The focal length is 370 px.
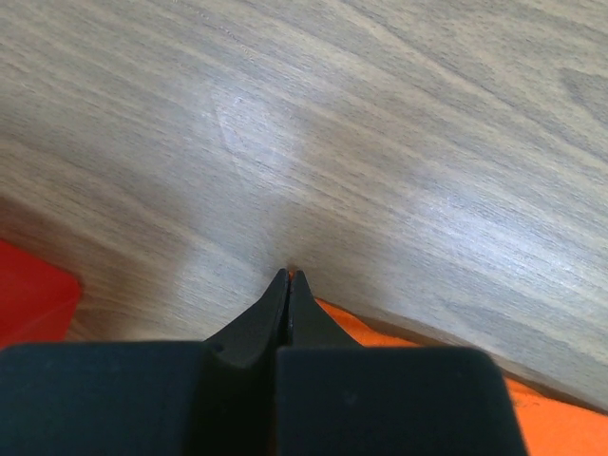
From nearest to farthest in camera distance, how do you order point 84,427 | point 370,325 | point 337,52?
point 84,427 < point 337,52 < point 370,325

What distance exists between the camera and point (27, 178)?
0.15 m

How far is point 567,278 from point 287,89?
0.13 m

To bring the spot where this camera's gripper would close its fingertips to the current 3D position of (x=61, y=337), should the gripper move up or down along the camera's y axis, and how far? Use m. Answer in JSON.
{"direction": "down", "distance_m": 0.025}

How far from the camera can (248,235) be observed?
151mm

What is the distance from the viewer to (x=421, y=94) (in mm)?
136

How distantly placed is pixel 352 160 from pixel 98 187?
10.4 cm

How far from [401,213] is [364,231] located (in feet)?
0.05

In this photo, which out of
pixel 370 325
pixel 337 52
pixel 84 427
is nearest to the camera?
pixel 84 427

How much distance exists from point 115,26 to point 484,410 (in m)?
0.17

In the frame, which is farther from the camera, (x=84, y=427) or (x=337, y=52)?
(x=337, y=52)

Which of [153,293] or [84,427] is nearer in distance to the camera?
[84,427]

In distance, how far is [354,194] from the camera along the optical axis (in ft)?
0.47

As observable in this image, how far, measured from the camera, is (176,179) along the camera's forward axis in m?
0.15

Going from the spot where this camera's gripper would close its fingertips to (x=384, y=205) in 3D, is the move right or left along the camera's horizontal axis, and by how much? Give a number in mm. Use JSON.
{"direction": "right", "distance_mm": 37}

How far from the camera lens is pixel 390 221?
14.6cm

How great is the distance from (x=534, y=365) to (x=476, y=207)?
73 mm

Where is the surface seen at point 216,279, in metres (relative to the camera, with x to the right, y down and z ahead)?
(-0.038, 0.020, 0.156)

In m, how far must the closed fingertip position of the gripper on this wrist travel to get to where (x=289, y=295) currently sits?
0.03

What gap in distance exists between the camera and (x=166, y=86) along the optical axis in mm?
141

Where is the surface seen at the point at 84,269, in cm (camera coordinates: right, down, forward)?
(-9.6, 1.6, 15.9)

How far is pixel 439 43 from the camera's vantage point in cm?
13.2

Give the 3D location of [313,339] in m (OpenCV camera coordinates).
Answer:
(0.001, 0.023, 0.081)

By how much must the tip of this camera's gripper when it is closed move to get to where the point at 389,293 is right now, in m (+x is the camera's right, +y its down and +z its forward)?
(0.040, 0.006, 0.003)

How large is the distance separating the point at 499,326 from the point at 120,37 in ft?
0.61

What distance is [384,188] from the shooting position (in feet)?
0.47

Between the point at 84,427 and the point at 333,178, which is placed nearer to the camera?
the point at 84,427
